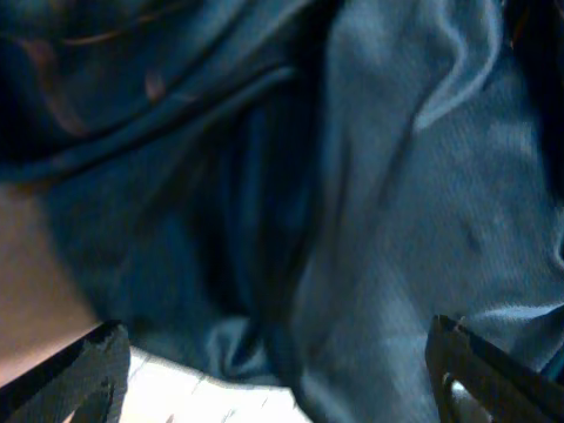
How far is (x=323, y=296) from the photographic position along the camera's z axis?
12.4 cm

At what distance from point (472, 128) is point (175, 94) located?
10.3 cm

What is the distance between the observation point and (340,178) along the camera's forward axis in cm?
11.7

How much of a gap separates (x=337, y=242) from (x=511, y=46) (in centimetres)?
9.7

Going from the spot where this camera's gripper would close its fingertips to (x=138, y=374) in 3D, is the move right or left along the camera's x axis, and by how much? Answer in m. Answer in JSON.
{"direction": "left", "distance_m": 0.040}

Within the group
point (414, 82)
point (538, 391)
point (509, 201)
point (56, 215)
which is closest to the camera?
point (538, 391)

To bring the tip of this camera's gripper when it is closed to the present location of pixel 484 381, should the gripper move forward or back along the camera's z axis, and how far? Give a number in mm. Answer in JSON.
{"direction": "back", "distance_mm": 24}

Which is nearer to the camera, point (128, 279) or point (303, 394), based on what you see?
point (128, 279)

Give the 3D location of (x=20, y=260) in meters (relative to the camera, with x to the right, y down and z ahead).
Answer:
(-0.065, 0.012, 0.093)

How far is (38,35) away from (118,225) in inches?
1.87

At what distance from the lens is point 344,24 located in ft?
0.35

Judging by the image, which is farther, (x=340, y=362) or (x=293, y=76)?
(x=340, y=362)

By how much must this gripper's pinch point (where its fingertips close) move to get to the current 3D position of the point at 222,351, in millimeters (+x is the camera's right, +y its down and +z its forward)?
(-16, 8, 19)

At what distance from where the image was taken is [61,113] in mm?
89

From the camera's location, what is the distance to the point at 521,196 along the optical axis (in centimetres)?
14.8

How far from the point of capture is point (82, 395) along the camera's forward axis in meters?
0.07

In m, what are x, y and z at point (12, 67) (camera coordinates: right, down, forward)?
(-0.061, -0.033, 0.084)

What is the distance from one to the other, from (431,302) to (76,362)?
115 millimetres

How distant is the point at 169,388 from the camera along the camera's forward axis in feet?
0.37

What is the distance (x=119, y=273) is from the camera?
0.10m

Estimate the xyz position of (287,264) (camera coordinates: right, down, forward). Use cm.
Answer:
(0.2, 1.6, 11.7)

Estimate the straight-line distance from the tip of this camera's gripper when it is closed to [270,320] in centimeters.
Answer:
2.3

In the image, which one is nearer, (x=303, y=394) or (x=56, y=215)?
(x=56, y=215)

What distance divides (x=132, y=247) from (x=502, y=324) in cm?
14.3

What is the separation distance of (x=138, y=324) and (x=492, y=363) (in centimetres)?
8.6

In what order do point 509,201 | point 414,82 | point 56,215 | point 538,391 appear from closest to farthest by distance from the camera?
1. point 538,391
2. point 56,215
3. point 414,82
4. point 509,201

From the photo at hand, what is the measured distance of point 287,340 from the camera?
0.12 m
